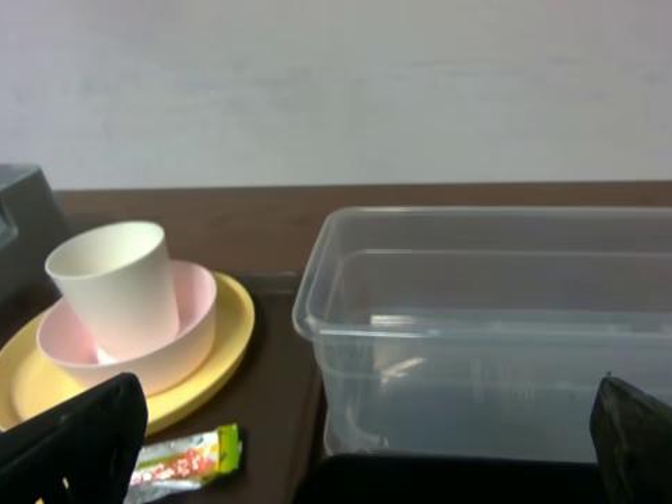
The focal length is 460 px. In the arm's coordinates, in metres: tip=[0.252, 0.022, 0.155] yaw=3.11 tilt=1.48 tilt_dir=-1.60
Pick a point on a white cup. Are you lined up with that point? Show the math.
White cup: pixel (109, 284)
Where the gripper would land, going straight down: below the picture
Error right in the picture ≈ -0.170 m
Error up in the picture ≈ 0.174 m
Picture right, in the arm's axes = (cos(yaw), sin(yaw)) = (cos(3.11), sin(3.11)) = (-1.000, 0.032)
Picture up, in the arm's axes = (-sin(yaw), cos(yaw)) = (-0.032, -1.000)
Move = error right * picture right + error up * picture up = -0.170 * (-1.000, 0.032) + 0.174 * (-0.032, -1.000) = (0.164, -0.179) m
New position = tip + move = (0.252, 0.022) + (0.164, -0.179) = (0.416, -0.157) m
Distance to move = sqrt(0.164^2 + (-0.179)^2) = 0.243 m
Lined up (within 0.02 m)? 0.243 >= 0.02, so no
